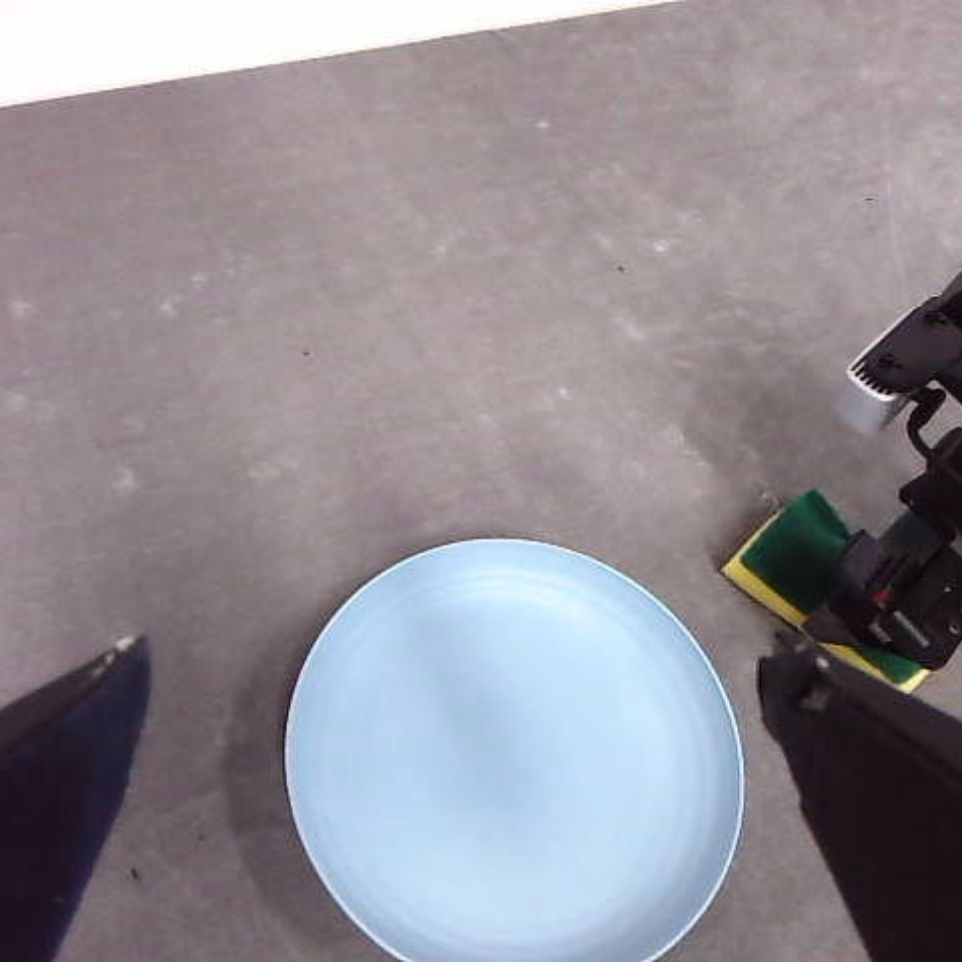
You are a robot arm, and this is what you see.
Input: Tell me which way, left or right, the TCP should go for the plate located at 518,750.
Output: right
Input: How much should the hand move up or down, in its own frame, to line up with the plate located at 518,750 (centimetres)? Just the number. Positive means up.
Output: -19.2
Input: teleop check: sideways distance from claw to the cloth located at 794,554 (centimetres)? Just the number. Count right as positive.
Output: 17.1
Input: Determine if the end effector, advanced 12 centimetres along its pointing direction, would still be short of the plate located at 518,750.
Output: Yes.
Input: From the tips of the fingers, how far forward along the approach axis is the cloth located at 794,554 (centimetres)? Just the number.
Output: 31.1
